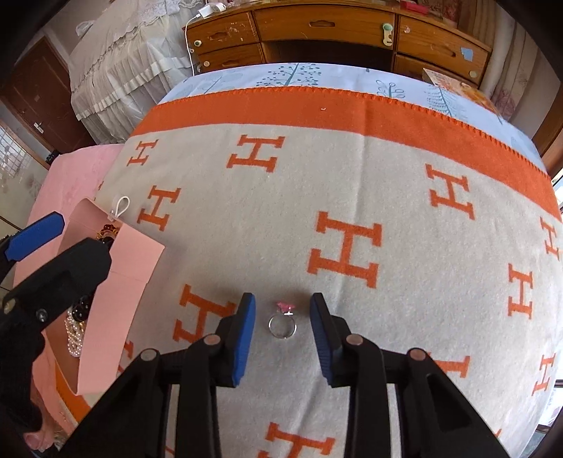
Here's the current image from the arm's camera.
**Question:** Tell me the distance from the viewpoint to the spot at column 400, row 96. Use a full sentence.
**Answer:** From the look of it, the spot at column 400, row 96 is 182mm from the camera.

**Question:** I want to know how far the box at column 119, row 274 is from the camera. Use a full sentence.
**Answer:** From the look of it, the box at column 119, row 274 is 125mm from the camera.

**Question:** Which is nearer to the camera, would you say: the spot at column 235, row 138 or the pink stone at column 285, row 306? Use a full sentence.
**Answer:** Of the spot at column 235, row 138 and the pink stone at column 285, row 306, the shallower in depth is the pink stone at column 285, row 306.

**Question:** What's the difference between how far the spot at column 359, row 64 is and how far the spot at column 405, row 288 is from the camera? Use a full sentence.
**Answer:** The distance from the camera to the spot at column 359, row 64 minus the distance to the spot at column 405, row 288 comes out to 462mm.

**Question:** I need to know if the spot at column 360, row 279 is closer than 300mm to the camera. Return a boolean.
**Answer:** True

